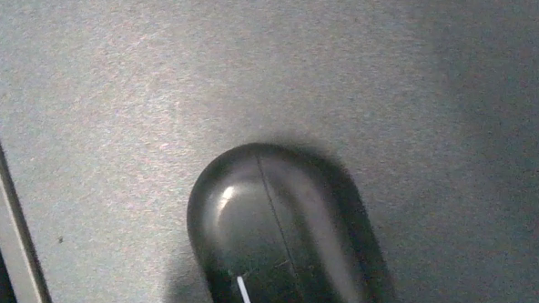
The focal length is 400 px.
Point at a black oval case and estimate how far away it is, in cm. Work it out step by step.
Position in the image: (277, 246)
Opposite edges: (204, 273), (345, 223)
Size in pixels = √((345 - 204)² + (273 - 223)²) = 150 px
Physical size ≈ 3.9 cm
Depth = focal length × physical size / size in pixels = 400 × 3.9 / 150 = 10.4 cm
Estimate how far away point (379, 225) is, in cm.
11.0
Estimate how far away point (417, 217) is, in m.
0.109
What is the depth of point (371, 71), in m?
0.113
